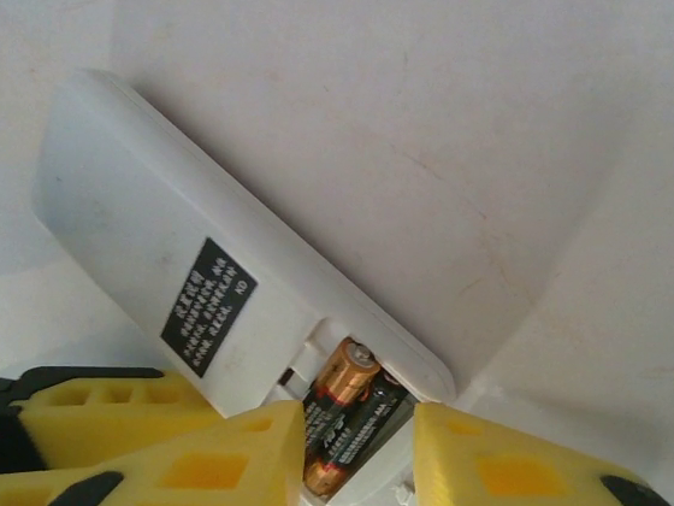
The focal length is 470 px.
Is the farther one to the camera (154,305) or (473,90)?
(154,305)

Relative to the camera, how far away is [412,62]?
0.328 ft

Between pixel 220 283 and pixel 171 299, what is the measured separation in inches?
0.78

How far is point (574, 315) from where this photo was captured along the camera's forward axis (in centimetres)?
9.3

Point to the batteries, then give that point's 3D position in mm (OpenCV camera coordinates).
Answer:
(346, 417), at (2, 38, 108)

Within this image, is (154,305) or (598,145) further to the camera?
(154,305)

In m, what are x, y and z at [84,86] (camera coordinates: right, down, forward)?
(-0.069, -0.045, 0.130)

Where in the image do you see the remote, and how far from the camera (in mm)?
[152,195], 124 mm

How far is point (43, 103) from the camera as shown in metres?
0.171

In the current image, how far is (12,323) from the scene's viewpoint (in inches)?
8.58

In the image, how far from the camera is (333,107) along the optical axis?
11.2 centimetres

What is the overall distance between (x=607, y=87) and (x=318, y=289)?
7.0 centimetres

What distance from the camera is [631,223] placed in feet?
0.277

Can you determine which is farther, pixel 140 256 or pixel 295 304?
pixel 140 256

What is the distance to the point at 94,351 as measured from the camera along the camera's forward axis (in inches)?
7.35

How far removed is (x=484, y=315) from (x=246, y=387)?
6.1 cm

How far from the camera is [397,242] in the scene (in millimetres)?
110

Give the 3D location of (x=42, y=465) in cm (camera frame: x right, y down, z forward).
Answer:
(-7.9, 5.7, 12.8)

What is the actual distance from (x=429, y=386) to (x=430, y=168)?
0.155 feet
